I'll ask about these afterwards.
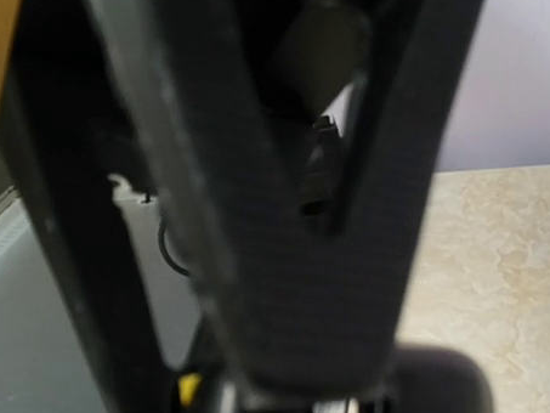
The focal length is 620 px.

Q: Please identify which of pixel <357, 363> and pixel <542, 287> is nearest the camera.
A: pixel <357, 363>
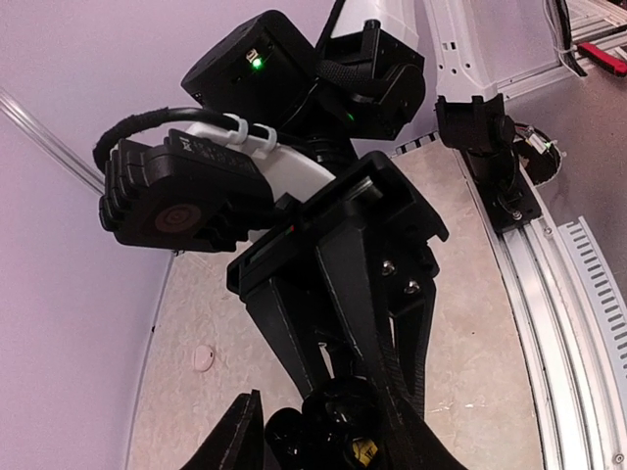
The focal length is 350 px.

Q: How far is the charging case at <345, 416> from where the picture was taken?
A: approximately 96 mm
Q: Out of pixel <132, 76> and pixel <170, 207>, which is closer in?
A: pixel <170, 207>
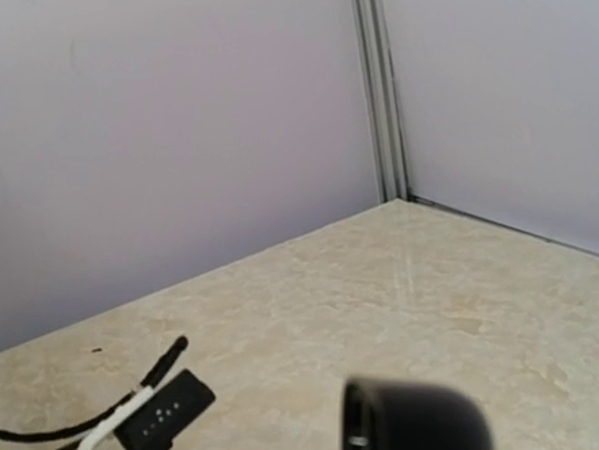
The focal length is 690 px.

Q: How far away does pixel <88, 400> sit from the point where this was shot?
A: approximately 610 mm
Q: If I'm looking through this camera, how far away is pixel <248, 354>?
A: approximately 646 mm
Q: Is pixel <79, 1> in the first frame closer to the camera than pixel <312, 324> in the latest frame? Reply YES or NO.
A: YES
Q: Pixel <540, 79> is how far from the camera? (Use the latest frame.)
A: approximately 759 mm
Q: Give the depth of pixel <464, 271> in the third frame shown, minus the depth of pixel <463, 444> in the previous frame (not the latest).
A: 444 mm
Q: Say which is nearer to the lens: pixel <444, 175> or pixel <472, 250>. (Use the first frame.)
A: pixel <472, 250>
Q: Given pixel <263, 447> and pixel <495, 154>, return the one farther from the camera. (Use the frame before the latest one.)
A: pixel <495, 154>
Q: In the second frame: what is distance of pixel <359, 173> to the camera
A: approximately 139 mm
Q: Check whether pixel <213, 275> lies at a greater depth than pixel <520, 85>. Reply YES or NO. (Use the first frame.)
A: NO
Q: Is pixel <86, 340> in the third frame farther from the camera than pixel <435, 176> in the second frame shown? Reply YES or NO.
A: YES
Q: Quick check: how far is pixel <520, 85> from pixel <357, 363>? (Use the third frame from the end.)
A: approximately 703 mm
